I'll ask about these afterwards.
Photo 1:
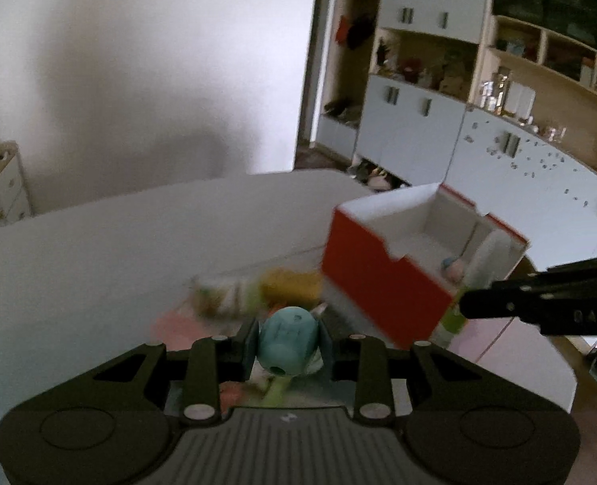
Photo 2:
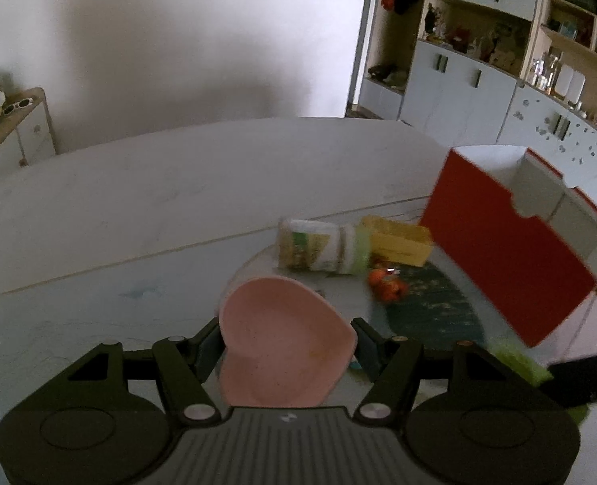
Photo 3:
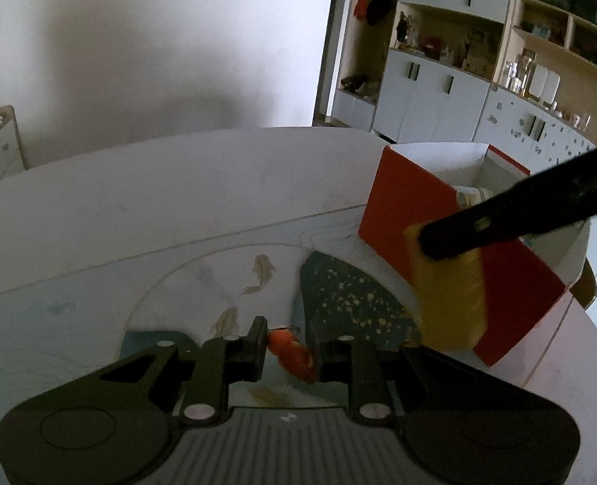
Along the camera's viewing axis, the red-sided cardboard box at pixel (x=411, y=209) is 246mm out.
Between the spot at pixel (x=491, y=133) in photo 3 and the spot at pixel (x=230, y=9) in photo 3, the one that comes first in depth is the spot at pixel (x=230, y=9) in photo 3.
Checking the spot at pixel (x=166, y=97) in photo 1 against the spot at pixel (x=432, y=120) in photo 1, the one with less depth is the spot at pixel (x=166, y=97) in photo 1.
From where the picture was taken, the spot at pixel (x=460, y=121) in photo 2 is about 1826mm away.
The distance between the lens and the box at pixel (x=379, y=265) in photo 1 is 328mm.
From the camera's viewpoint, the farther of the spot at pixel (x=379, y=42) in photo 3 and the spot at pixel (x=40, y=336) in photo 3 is the spot at pixel (x=379, y=42) in photo 3.
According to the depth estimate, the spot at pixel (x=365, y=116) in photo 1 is 2393mm from the camera.
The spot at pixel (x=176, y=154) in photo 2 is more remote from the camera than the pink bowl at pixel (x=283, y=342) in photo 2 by 295mm.
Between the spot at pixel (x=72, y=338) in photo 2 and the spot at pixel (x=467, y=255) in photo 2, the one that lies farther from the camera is the spot at pixel (x=467, y=255) in photo 2.
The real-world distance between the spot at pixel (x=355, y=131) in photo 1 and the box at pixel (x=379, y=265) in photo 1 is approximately 2500mm.
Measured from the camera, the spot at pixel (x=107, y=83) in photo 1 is 760mm away.
